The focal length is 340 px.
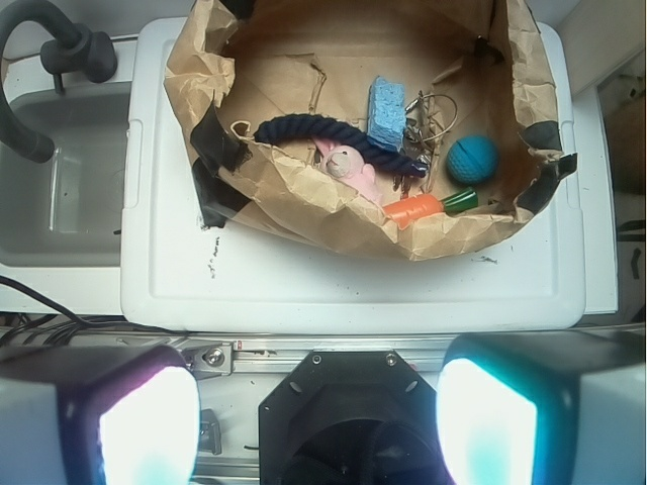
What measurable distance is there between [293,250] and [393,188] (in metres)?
0.100

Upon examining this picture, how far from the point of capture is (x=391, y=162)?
275 mm

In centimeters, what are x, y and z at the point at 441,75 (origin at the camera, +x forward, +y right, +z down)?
(28.7, 11.9, -15.3)

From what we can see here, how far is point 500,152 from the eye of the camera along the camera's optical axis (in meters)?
0.260

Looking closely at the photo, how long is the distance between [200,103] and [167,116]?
0.128 m

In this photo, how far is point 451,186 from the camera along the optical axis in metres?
0.278

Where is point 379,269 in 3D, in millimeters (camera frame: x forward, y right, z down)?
(280, 61, 18)

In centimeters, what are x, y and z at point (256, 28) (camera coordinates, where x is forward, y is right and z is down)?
(28.7, -4.5, -19.5)

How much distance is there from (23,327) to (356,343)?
31.8cm

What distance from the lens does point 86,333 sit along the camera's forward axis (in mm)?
296

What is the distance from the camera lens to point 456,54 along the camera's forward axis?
28.9 centimetres

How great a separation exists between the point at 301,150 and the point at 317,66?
8.4 centimetres

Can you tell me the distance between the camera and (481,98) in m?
0.286

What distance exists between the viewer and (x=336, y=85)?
297mm

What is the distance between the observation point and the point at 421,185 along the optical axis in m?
0.282

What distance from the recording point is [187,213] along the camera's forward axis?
0.935ft
